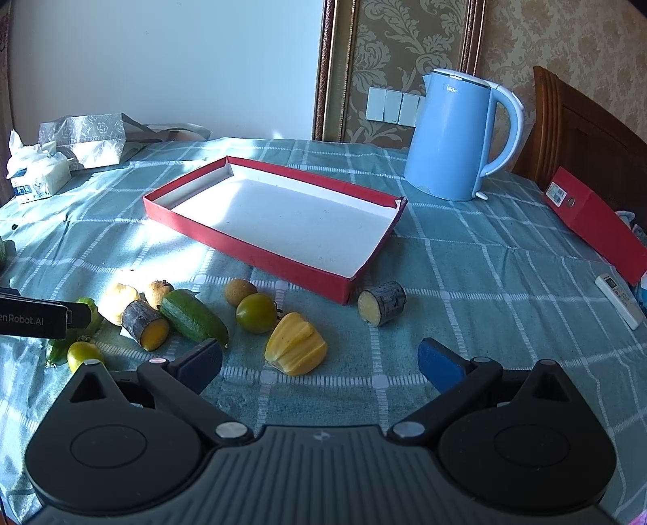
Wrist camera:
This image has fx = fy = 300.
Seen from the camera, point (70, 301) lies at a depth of 252 mm.
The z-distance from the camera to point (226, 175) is 495 mm.
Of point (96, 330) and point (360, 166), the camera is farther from point (360, 166).
